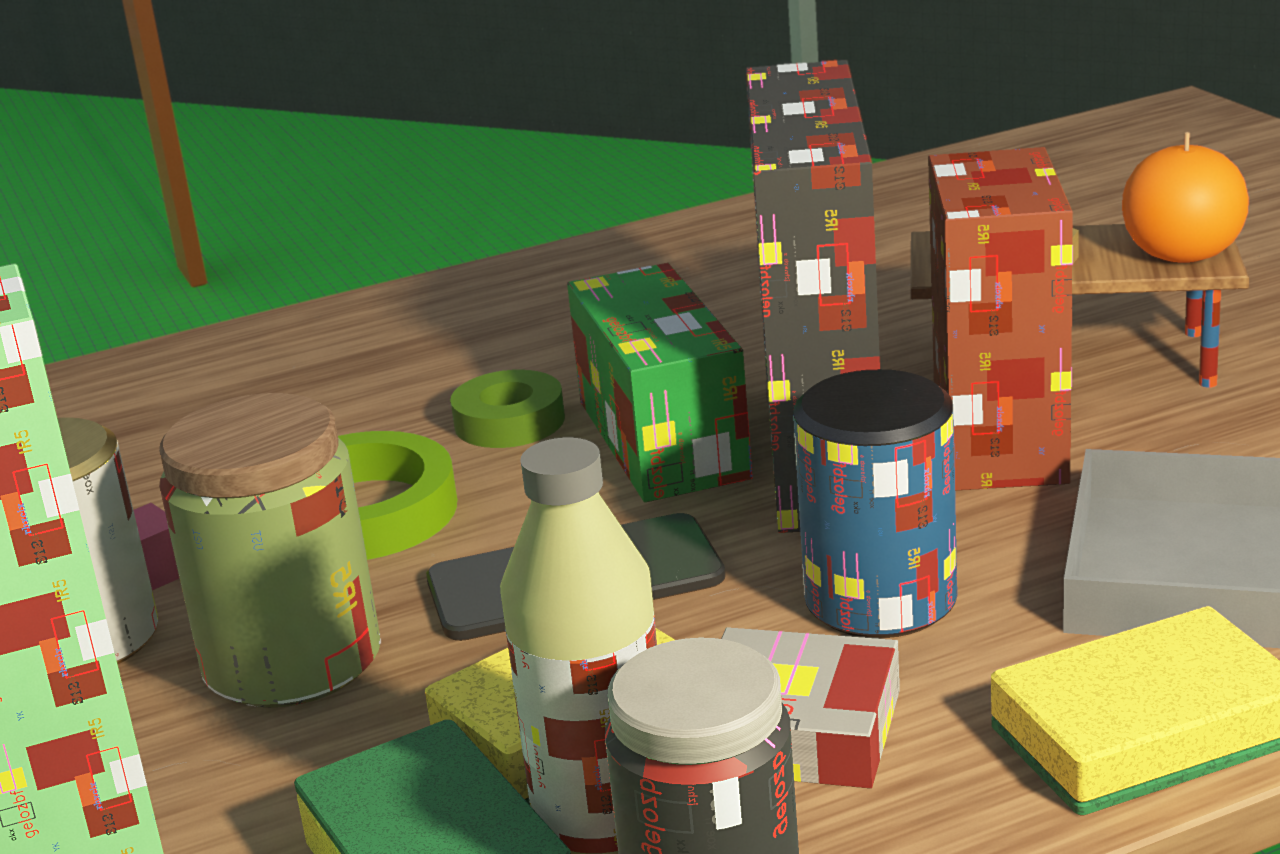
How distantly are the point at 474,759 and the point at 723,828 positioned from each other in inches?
6.20

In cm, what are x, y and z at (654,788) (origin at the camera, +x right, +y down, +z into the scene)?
(0.5, 12.8, 71.1)

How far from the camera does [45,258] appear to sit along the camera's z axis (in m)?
3.916

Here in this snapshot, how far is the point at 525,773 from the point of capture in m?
0.849

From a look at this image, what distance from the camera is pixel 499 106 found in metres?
4.365

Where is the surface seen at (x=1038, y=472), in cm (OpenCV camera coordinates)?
(21.1, 2.4, 106.7)

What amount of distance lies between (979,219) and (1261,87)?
279.5cm

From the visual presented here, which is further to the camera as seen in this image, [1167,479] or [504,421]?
[504,421]

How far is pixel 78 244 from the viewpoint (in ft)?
13.025

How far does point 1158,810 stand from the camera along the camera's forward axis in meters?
0.822

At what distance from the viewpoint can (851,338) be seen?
3.277ft

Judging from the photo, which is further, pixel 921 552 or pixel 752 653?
pixel 921 552

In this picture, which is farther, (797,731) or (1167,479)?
(1167,479)

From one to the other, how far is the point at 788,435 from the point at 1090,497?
0.536 ft

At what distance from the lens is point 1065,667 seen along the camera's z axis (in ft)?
2.846

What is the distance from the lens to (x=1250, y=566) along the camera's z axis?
0.976 m

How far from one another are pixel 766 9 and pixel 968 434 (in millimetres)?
3027
